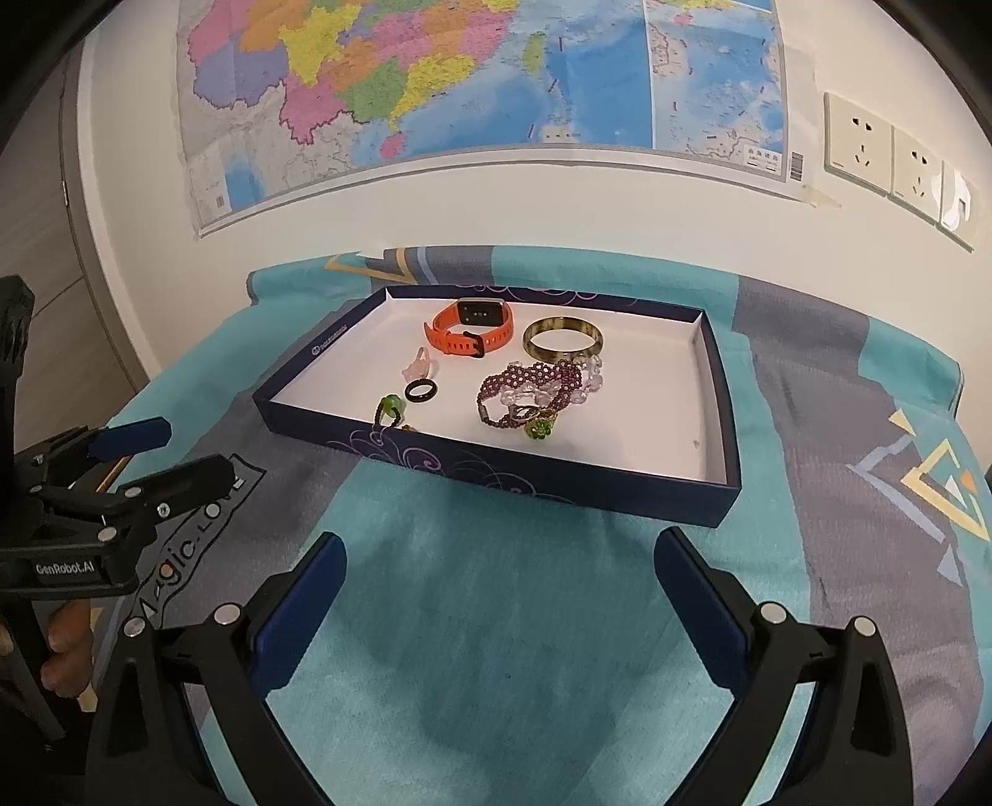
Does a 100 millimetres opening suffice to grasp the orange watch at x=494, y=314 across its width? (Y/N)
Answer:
Y
